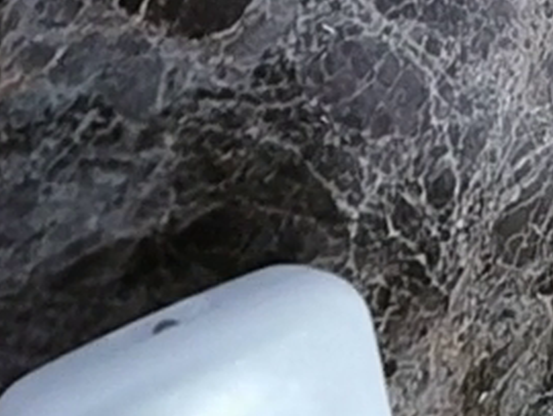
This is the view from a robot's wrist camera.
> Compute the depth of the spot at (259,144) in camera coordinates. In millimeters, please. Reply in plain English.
From the viewpoint of this photo, the spot at (259,144) is 104 mm away.
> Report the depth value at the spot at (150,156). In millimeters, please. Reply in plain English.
The distance between the camera and the spot at (150,156) comes out to 95 mm.
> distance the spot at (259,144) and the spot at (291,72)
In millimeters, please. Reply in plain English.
Taking depth into account, the spot at (259,144) and the spot at (291,72) are 13 mm apart.
